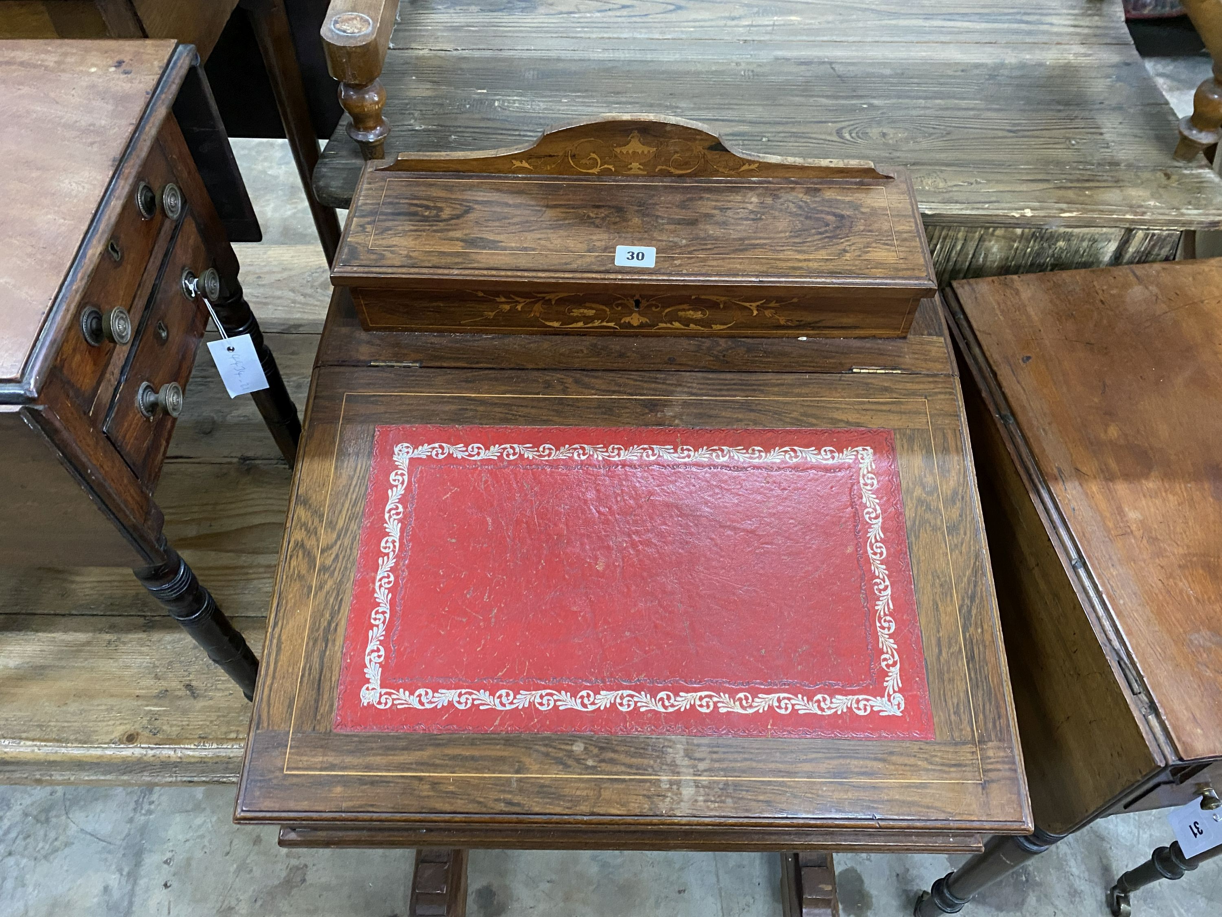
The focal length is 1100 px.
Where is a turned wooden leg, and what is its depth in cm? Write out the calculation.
Position in the image: (276, 389)
Edges: (220, 276), (296, 460)
Apparent span = sqrt((296 - 220)**2 + (460 - 276)**2) = 199 px
Actual span ~ 19.2 cm
Depth = focal length * actual span / apparent span = 1100 * 19.2 / 199 = 106.1 cm
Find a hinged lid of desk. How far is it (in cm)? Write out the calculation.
Position in the image: (634, 596)
Edges: (280, 583), (995, 614)
Apparent span = sqrt((995 - 280)**2 + (614 - 583)**2) = 716 px
Actual span ~ 54.1 cm
Depth = focal length * actual span / apparent span = 1100 * 54.1 / 716 = 83.1 cm
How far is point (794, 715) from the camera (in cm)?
79.3
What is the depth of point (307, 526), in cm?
85.5
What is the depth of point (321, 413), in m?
0.91
